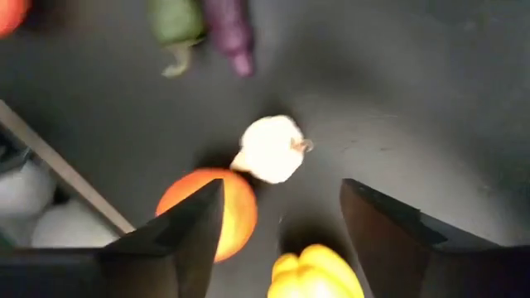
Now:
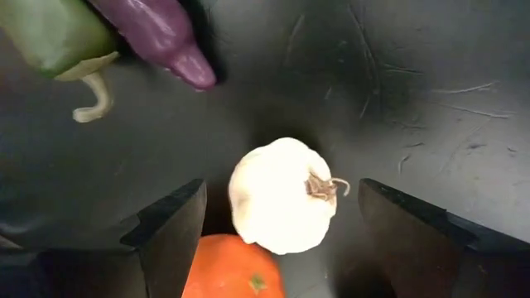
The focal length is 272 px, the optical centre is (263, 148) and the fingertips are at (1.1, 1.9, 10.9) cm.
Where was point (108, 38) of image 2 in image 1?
[202, 30]
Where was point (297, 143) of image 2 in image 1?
[289, 119]
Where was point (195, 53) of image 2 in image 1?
[246, 55]
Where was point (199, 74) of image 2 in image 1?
[244, 67]
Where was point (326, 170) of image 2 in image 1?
[301, 136]
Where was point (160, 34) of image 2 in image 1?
[232, 38]
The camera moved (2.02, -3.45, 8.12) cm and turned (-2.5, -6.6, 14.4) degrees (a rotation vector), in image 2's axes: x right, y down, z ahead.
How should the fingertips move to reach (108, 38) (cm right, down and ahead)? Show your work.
Same point in image 1: (202, 30)
Lens distortion: small
Corrected for the turn = (202, 30) rotated by (2.5, 6.6, -14.4) degrees = (205, 34)
Parallax in x = 205 − 108 = 97 px
Pixels from centre = 205 − 263 = -58 px
Depth = (focal length × move right − pixels from centre × move ahead) ÷ parallax = (272 × 2.02 − (-58) × 8.12) ÷ 97 = (549.44 − (-470.96)) ÷ 97 = 1020.4 ÷ 97 = 10.5 cm
Right of the camera = (x − centre x) × depth ÷ focal length = (108 − 263) × 10.5 ÷ 272 = -6.0 cm
Down from the camera = (y − centre y) × depth ÷ focal length = (38 − 148) × 10.5 ÷ 272 = -4.2 cm
From the fingertips = (right, down, depth) − fingertips = (-6.0, -4.2, 10.5) − (1.1, 1.9, 10.9) = (-7.1, -6.1, -0.4) cm
If I closed now, would that point be between the fingertips? no
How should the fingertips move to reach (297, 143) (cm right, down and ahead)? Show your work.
Same point in image 1: (289, 119)
Lens distortion: small
Corrected for the turn = (289, 119) rotated by (2.5, 6.6, -14.4) degrees = (311, 97)
Parallax in y = 97 − 143 = -46 px
Pixels from centre = 97 − 148 = -51 px
Depth = (focal length × move down − pixels from centre × move ahead) ÷ parallax = (272 × (-3.45) − (-51) × 8.12) ÷ (-46) = (-938.4 − (-414.12)) ÷ (-46) = -524.28 ÷ (-46) = 11.4 cm
Right of the camera = (x − centre x) × depth ÷ focal length = (297 − 263) × 11.4 ÷ 272 = 1.4 cm
Down from the camera = (y − centre y) × depth ÷ focal length = (143 − 148) × 11.4 ÷ 272 = -0.2 cm
From the fingertips = (right, down, depth) − fingertips = (1.4, -0.2, 11.4) − (1.1, 1.9, 10.9) = (0.3, -2.1, 0.5) cm
If I closed now, would that point be between the fingertips? maybe
